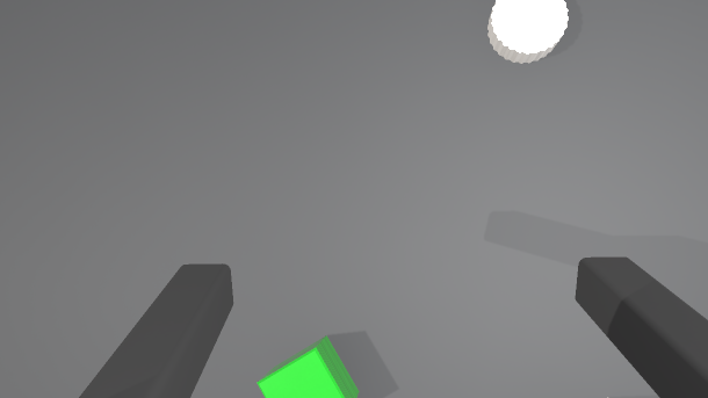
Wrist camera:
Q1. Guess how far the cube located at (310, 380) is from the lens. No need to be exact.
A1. 21 centimetres

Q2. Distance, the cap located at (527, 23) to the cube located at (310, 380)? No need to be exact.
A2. 16 centimetres

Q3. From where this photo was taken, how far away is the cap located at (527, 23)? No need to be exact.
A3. 22 centimetres

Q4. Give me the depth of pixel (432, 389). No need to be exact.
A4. 23 centimetres

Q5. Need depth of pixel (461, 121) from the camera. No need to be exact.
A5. 23 centimetres

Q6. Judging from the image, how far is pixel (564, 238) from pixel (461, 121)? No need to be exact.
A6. 6 centimetres

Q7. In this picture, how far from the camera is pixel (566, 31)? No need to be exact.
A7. 23 centimetres

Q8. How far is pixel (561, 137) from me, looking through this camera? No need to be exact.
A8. 23 centimetres

